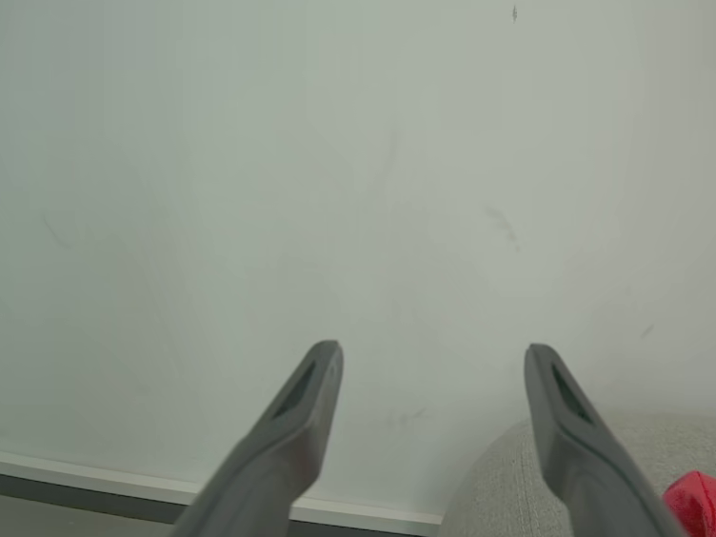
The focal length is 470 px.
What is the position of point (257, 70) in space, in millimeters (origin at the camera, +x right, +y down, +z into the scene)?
(-79, -158, 412)

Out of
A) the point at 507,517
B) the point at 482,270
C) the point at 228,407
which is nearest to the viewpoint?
the point at 507,517

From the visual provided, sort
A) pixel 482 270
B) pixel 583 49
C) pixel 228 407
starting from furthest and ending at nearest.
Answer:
1. pixel 228 407
2. pixel 482 270
3. pixel 583 49

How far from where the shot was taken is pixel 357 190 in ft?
1.395

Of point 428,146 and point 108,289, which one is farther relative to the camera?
point 108,289

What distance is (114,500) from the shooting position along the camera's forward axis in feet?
1.944

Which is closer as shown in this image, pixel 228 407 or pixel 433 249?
pixel 433 249

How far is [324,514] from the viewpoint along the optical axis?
54.1 centimetres

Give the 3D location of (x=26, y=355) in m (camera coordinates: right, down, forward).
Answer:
(-0.359, 0.097, 0.549)

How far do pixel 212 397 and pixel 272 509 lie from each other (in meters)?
0.487

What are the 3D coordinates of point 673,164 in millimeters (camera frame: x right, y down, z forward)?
(263, -91, 362)

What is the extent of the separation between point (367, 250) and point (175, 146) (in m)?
0.186

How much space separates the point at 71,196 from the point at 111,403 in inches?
9.00

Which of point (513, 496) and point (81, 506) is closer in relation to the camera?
point (513, 496)

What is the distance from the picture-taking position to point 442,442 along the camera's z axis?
0.493 m

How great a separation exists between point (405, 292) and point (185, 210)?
0.213m

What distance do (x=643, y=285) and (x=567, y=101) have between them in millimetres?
179

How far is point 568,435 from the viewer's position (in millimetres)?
73

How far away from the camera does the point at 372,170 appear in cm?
41.7

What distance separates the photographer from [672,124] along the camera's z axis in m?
0.354

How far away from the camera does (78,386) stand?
552 millimetres

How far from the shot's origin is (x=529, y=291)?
0.421m

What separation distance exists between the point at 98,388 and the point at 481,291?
43.3 cm
